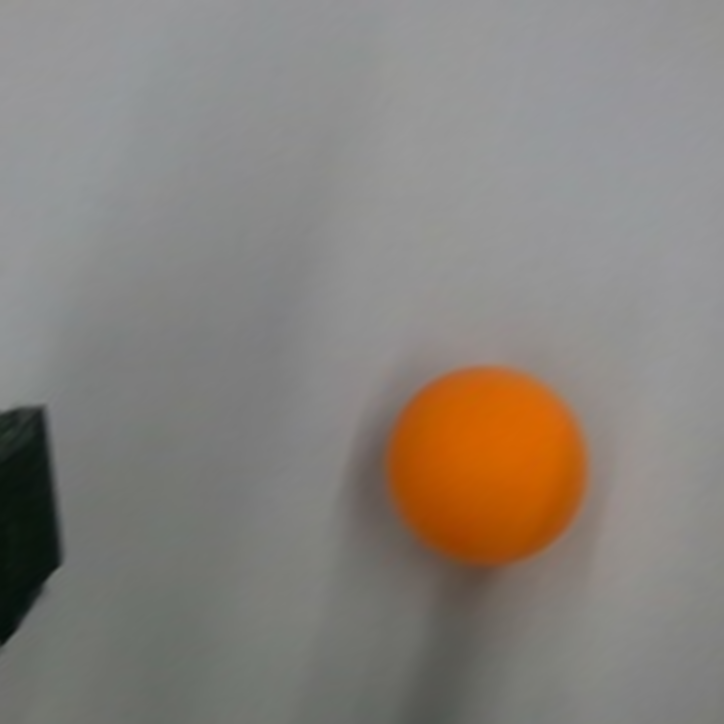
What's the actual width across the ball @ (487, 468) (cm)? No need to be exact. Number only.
4

